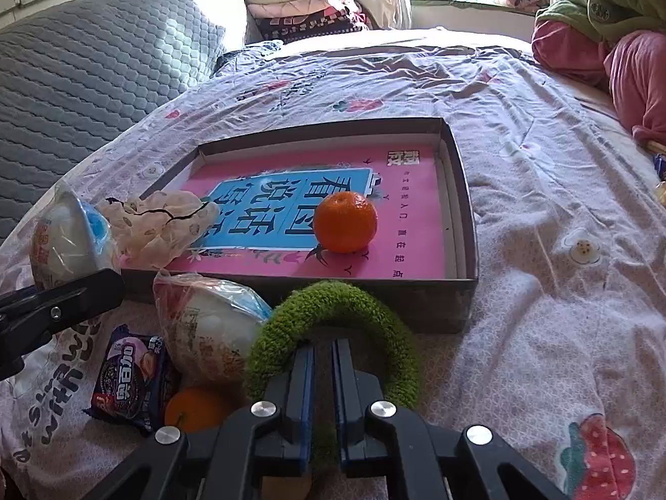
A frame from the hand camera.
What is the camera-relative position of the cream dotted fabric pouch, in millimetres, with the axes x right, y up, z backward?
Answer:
[-121, 30, -206]
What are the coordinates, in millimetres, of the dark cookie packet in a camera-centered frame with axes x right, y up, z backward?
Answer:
[-109, -62, -146]
